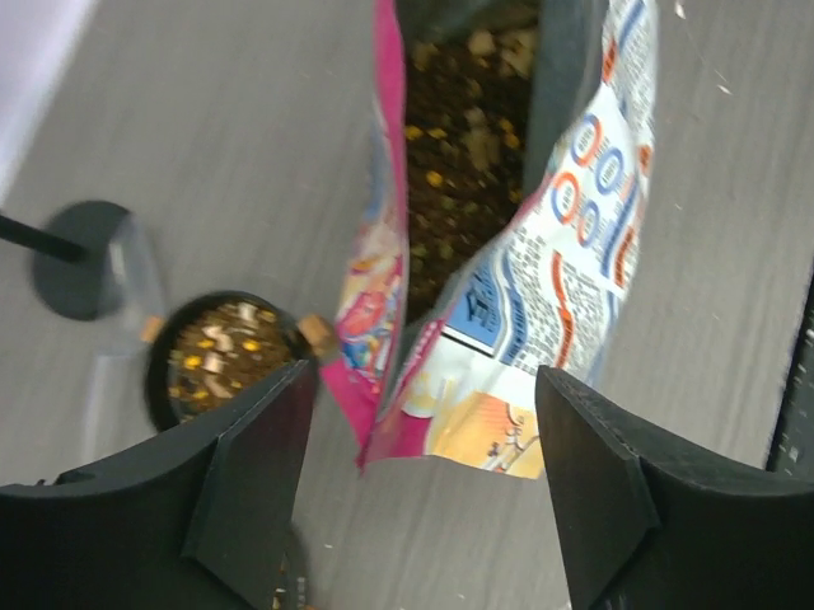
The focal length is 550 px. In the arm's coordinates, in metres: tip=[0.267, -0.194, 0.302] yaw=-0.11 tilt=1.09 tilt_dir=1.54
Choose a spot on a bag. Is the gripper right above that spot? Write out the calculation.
Bag: pixel (523, 317)
Going straight down, the gripper lands at: (435, 383)
Gap right in the picture: about 0.031 m
Gap up in the picture: about 0.030 m
Picture right, in the arm's axes = (cos(yaw), sin(yaw)) = (cos(-0.11), sin(-0.11)) = (0.994, -0.110)
Picture up, in the arm's axes = (-sin(yaw), cos(yaw)) = (0.110, 0.994)
Move = gap right * picture right + gap up * picture up = 0.031 * (0.994, -0.110) + 0.030 * (0.110, 0.994) = (0.034, 0.026) m
Goal = tip + move = (0.267, -0.194) + (0.034, 0.026) = (0.301, -0.168) m
Distance to move = sqrt(0.034^2 + 0.026^2) = 0.043 m
Lined up (within 0.02 m)? 0.043 >= 0.02, so no
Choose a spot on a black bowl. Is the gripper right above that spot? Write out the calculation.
Black bowl: pixel (167, 407)
Going straight down, the gripper lands at: (435, 383)
Gap right in the picture: about -0.240 m
Gap up in the picture: about 0.000 m
Picture right, in the arm's axes = (cos(yaw), sin(yaw)) = (cos(-0.11), sin(-0.11)) = (0.994, -0.110)
Picture up, in the arm's axes = (-sin(yaw), cos(yaw)) = (0.110, 0.994)
Move = gap right * picture right + gap up * picture up = -0.240 * (0.994, -0.110) + 0.000 * (0.110, 0.994) = (-0.239, 0.026) m
Goal = tip + move = (0.267, -0.194) + (-0.239, 0.026) = (0.028, -0.168) m
Distance to move = sqrt((-0.239)^2 + 0.026^2) = 0.240 m
Lined up (within 0.02 m)? 0.240 >= 0.02, so no
